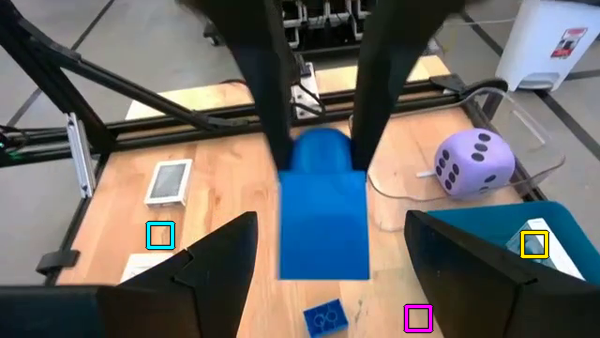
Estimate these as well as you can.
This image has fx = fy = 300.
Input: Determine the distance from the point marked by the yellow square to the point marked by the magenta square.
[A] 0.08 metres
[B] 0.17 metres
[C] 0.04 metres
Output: [B]
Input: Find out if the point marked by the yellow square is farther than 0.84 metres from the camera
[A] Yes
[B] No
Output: [B]
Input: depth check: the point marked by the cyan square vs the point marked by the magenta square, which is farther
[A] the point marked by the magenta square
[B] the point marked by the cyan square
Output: [B]
